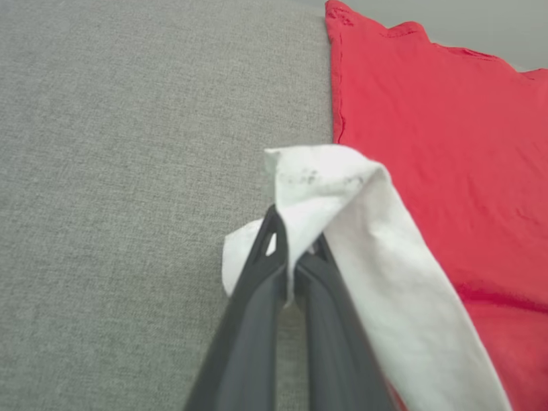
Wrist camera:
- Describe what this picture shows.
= A dark two-fingered gripper holds a piece of white cloth above a grey woven-looking surface, with a red cloth lying on the right.
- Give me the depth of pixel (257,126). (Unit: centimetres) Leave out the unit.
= 22.2
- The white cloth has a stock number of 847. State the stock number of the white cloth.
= The white cloth's stock number is 847.
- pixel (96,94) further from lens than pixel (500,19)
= no
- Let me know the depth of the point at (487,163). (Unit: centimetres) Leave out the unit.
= 25.1
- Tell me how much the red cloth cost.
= I can't tell the red cloth's price from the photo.
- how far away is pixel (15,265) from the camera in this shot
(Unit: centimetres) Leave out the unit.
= 15.0
